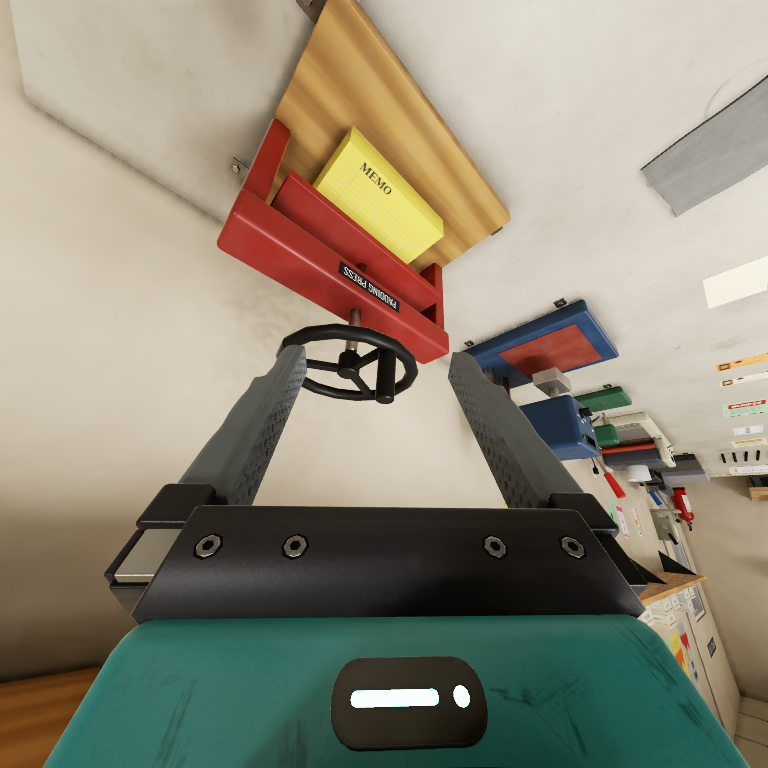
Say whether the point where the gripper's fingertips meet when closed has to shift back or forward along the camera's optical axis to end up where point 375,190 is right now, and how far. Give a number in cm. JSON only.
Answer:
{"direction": "forward", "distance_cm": 31.5}

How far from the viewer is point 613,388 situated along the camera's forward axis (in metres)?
1.181

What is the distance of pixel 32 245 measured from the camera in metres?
0.424

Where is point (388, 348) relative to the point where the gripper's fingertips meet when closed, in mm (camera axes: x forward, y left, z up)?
(182, -8, 30)

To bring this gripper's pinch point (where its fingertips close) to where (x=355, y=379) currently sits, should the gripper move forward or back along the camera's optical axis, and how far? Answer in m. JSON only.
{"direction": "forward", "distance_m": 0.267}

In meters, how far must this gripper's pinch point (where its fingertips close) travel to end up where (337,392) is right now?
0.330

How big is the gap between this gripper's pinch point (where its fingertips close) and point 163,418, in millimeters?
463

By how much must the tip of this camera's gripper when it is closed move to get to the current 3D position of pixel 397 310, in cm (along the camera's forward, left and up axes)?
(31.4, -2.5, 10.7)

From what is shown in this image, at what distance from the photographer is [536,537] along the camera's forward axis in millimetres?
58

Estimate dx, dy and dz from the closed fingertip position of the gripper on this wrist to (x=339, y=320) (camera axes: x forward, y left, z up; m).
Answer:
(0.623, 0.116, 0.157)

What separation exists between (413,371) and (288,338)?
0.164 metres

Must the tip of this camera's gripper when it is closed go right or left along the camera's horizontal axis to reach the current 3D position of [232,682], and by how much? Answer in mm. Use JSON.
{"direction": "left", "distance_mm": 16}

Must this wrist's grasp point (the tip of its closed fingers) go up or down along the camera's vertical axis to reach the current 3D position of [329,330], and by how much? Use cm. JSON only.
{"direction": "up", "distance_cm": 4.8}

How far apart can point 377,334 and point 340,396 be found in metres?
0.180

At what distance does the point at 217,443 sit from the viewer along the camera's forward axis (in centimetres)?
9.0

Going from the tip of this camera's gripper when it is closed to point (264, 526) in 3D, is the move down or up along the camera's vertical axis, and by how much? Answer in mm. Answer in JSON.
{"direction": "down", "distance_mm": 40}

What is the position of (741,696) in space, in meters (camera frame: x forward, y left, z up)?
(3.097, -3.743, -3.271)

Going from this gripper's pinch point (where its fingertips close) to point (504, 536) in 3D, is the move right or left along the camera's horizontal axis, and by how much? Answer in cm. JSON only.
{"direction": "right", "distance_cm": 2.6}

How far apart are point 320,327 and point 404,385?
0.519 feet

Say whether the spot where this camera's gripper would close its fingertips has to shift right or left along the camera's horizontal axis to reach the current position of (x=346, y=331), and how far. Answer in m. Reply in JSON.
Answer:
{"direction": "left", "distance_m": 0.039}
